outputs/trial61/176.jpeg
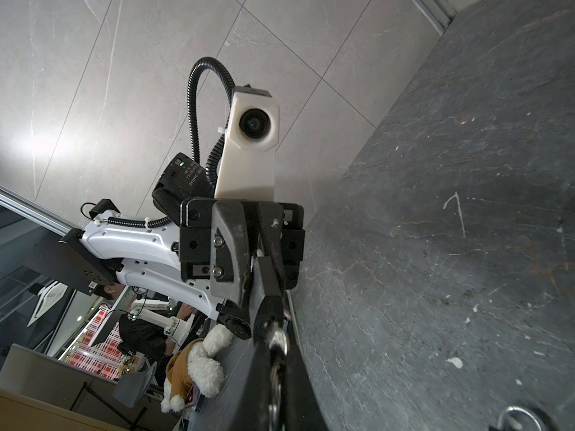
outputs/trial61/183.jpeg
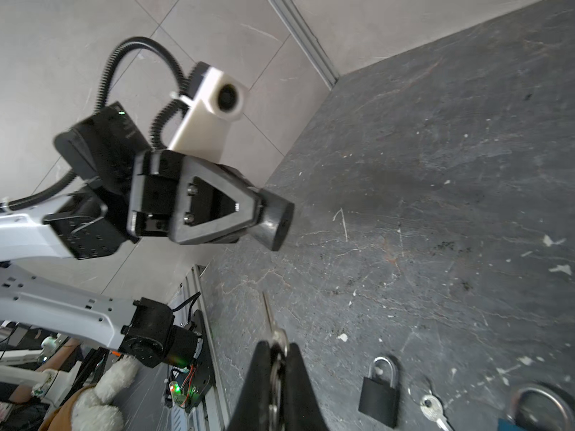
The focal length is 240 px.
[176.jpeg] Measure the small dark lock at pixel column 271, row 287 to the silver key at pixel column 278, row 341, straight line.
about 24 millimetres
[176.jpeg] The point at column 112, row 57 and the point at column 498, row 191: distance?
about 814 millimetres
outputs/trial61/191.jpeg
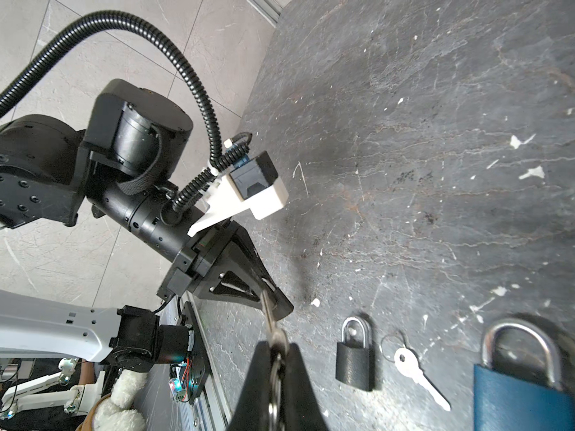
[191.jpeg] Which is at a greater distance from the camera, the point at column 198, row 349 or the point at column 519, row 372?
the point at column 198, row 349
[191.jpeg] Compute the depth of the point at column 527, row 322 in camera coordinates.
about 137 millimetres
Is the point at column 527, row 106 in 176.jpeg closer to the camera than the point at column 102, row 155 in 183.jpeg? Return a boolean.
false
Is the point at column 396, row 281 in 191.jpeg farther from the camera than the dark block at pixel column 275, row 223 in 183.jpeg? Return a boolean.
true
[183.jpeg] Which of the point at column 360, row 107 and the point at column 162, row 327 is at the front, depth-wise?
the point at column 162, row 327
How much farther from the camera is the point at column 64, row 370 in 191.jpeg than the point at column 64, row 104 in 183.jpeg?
417 millimetres
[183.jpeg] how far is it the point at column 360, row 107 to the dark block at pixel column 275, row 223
about 492 millimetres
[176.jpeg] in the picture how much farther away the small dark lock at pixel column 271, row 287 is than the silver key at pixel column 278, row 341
about 20 millimetres
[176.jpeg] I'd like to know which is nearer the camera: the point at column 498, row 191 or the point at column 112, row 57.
the point at column 498, row 191
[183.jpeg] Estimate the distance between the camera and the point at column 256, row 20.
about 682 millimetres
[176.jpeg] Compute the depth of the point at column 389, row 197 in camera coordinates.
about 444 millimetres
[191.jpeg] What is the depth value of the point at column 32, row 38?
about 476 millimetres
